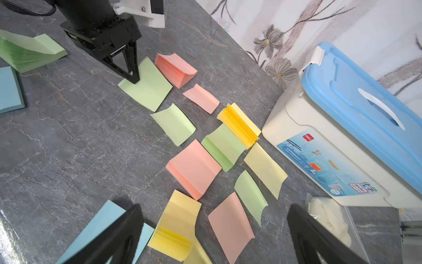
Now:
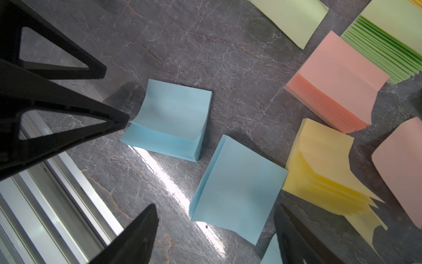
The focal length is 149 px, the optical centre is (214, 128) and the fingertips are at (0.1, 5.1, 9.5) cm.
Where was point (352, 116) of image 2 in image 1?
[195, 190]
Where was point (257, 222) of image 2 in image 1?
out of view
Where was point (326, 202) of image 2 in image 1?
[172, 251]
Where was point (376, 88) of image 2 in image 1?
[215, 174]
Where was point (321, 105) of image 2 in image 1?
[182, 181]
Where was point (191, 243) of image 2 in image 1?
out of view
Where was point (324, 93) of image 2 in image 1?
[182, 175]
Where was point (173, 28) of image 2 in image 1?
[93, 116]
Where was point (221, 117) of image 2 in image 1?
[113, 185]
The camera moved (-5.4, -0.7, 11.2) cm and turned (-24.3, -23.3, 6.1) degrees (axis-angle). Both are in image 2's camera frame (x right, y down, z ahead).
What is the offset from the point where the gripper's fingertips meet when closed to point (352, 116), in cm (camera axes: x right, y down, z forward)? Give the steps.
In image 1: (195, 190)
Lens distortion: small
Without the rotation = (195, 190) rotated by (24.3, 23.3, -6.1) degrees = (260, 122)
Disparity in x = 260 - 352 = -92 px
Pixels from centre = 260 - 214 = 46 px
Depth = (focal length * move right - pixels from centre * move ahead) / disparity = (149 * (-5.4) - 46 * 11.2) / (-92) = (-804.6 - 515.2) / (-92) = -1319.8 / (-92) = 14.3 cm
Right of the camera ≈ 13.3 cm
Down from the camera ≈ -1.0 cm
Offset = (right, down, depth) - fingertips = (13.3, -1.0, 14.3) - (0.1, 5.1, 9.5) = (13.2, -6.1, 4.8) cm
Would the fingertips close on that exact spot? no
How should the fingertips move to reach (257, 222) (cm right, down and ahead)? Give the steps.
In image 1: out of view, so can't triangulate
Estimated depth ≈ 15.4 cm
Right of the camera ≈ 4.4 cm
Down from the camera ≈ 9.1 cm
Offset = (right, down, depth) - fingertips = (4.4, 9.1, 15.4) - (0.1, 5.1, 9.5) = (4.3, 4.0, 5.9) cm
Would the fingertips close on that exact spot? no
